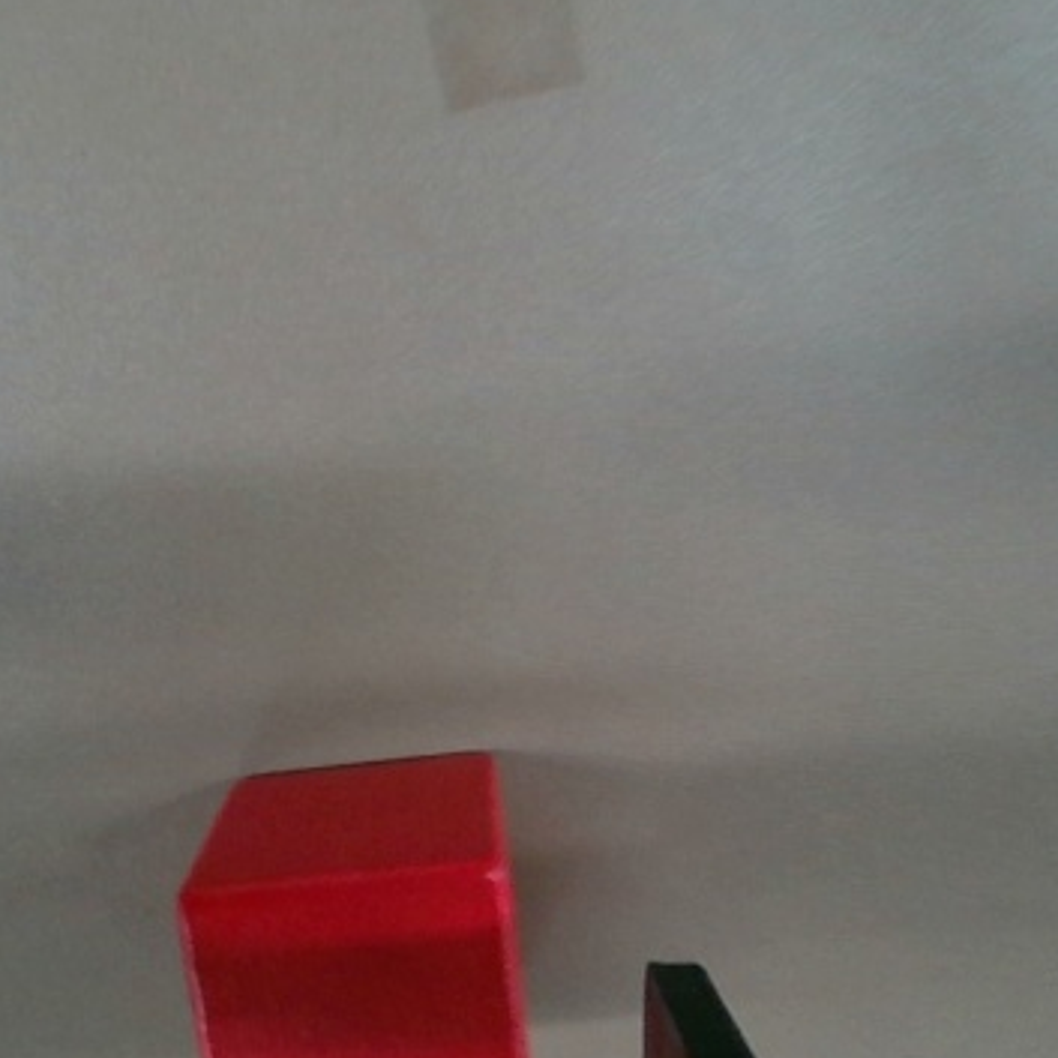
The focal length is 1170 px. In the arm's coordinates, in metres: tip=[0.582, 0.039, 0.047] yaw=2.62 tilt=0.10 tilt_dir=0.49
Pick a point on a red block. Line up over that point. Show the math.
Red block: pixel (349, 921)
Going straight down, the gripper lands at: (310, 979)
Offset right in the picture: about 0.005 m
Offset up in the picture: about 0.009 m
Picture right, in the arm's axes = (cos(yaw), sin(yaw)) = (cos(2.62), sin(2.62)) = (-0.867, 0.498)
Picture up, in the arm's axes = (-sin(yaw), cos(yaw)) = (-0.498, -0.867)
Move = offset right * picture right + offset up * picture up = 0.005 * (-0.867, 0.498) + 0.009 * (-0.498, -0.867) = (-0.009, -0.005) m
Target = tip + move = (0.582, 0.039) + (-0.009, -0.005) = (0.573, 0.034) m
Length of the move = sqrt((-0.009)^2 + (-0.005)^2) = 0.010 m
Lined up before moving (within 0.02 m)? 0.010 < 0.02, so yes
